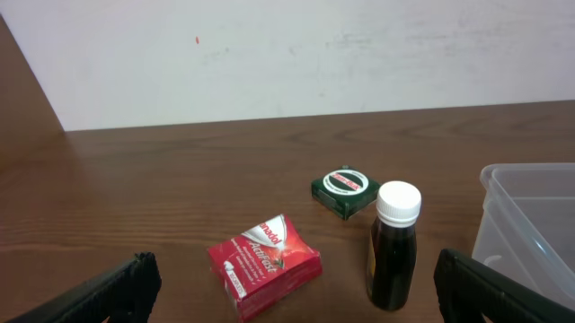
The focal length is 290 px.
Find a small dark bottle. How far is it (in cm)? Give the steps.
Location: (392, 252)
Opposite edges: (369, 243), (416, 247)
Span in the image = √((416 - 369)² + (247 - 243)²) = 47 px
Actual span ≈ 3.4 cm
Depth = focal length × actual span / span in the image = 290 × 3.4 / 47 = 21.0 cm
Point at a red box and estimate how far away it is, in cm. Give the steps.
Location: (264, 261)
Opposite edges: (225, 286), (303, 242)
Span in the image = √((303 - 225)² + (286 - 242)²) = 90 px
Actual span ≈ 8.0 cm
Depth = focal length × actual span / span in the image = 290 × 8.0 / 90 = 25.8 cm
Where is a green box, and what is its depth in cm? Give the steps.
Location: (344, 189)
Opposite edges: (325, 175), (365, 205)
Span in the image = √((365 - 325)² + (205 - 175)²) = 50 px
Actual span ≈ 6.4 cm
Depth = focal length × actual span / span in the image = 290 × 6.4 / 50 = 37.1 cm
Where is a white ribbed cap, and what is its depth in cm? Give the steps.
Location: (398, 196)
Opposite edges: (398, 181), (398, 227)
Span in the image = 227 - 181 = 46 px
Actual span ≈ 3.4 cm
Depth = focal length × actual span / span in the image = 290 × 3.4 / 46 = 21.4 cm
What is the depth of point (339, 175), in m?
0.380
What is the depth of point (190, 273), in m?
0.303
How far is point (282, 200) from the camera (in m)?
0.392
